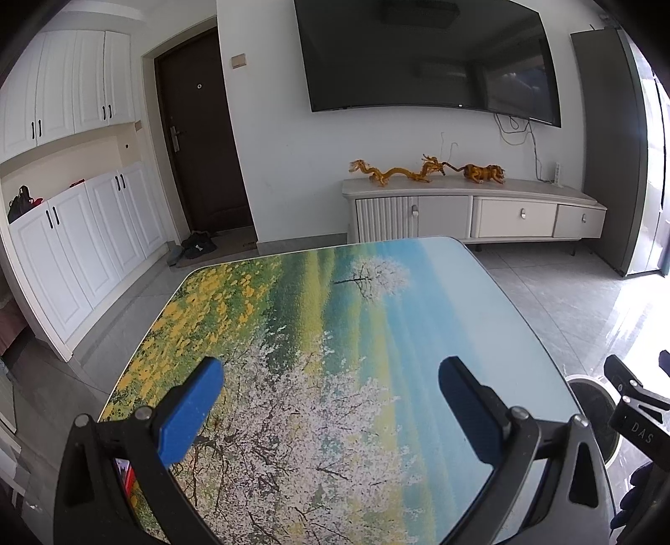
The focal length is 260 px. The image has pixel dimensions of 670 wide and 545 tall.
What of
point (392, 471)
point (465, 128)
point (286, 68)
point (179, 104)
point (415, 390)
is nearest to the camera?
point (392, 471)

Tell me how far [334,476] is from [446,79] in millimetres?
1546

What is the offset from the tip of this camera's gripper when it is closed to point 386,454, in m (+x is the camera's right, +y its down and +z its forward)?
(0.046, 0.109, 0.046)

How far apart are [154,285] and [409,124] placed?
1998 mm

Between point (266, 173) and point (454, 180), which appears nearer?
point (454, 180)

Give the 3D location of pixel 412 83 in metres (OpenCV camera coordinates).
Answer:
(0.409, -1.006, 0.966)

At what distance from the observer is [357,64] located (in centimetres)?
93.0

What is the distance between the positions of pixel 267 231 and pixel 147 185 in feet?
4.479

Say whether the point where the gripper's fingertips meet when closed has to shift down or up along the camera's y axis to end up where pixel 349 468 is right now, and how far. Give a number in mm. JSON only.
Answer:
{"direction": "down", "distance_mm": 118}

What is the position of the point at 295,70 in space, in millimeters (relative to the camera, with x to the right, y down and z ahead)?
(-194, -1129, 1017)

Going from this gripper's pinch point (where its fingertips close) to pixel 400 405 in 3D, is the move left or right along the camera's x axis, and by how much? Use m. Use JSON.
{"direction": "right", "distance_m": 0.065}

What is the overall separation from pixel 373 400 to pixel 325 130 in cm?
133.8

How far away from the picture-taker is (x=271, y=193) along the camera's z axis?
1432 mm

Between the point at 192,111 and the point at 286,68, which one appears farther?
the point at 192,111

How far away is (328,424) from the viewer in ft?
0.690

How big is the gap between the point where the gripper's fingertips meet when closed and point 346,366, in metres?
0.148

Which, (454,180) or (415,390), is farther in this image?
(454,180)

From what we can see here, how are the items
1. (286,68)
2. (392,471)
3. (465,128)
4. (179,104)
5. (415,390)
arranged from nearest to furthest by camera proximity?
(392,471)
(415,390)
(286,68)
(465,128)
(179,104)

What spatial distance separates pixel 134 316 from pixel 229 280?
4.565ft

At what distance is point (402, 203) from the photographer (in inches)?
43.65

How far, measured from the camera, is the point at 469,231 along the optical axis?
3.793 feet

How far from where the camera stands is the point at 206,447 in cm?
19.2

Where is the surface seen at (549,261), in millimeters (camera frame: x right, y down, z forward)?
(1310, -124, 1130)

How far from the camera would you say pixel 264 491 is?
0.156 metres

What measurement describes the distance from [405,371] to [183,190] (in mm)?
2533

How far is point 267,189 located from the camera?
1418 millimetres

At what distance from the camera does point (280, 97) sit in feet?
3.631
